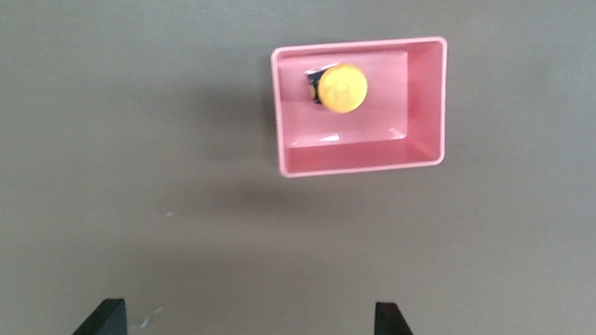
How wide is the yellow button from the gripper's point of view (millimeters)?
Just about 40 millimeters.

